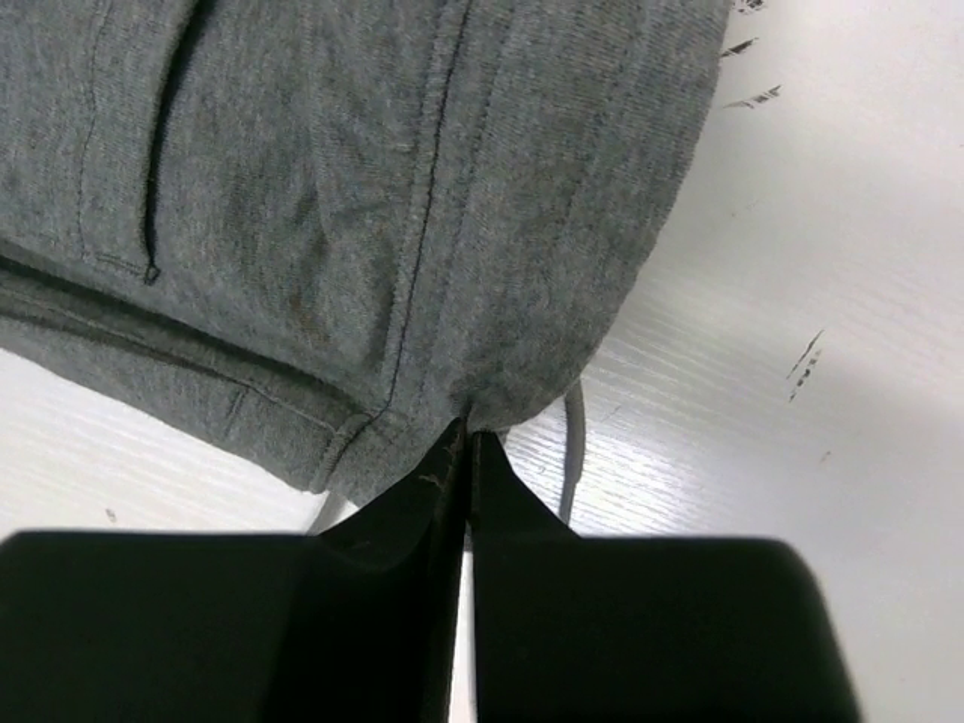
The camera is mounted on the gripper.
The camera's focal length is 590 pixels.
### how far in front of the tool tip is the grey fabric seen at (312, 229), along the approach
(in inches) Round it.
2 inches.

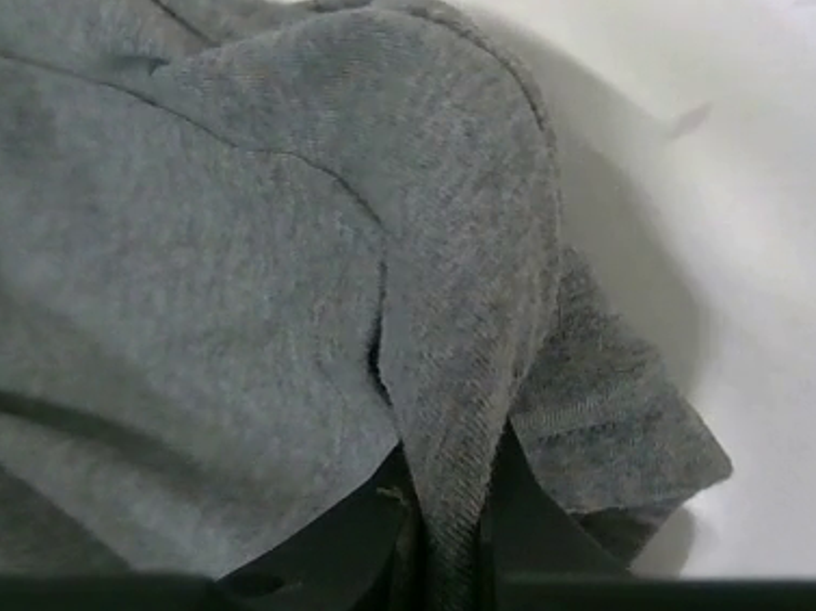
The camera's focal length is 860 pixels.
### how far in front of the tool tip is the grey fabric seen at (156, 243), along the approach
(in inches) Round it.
2 inches.

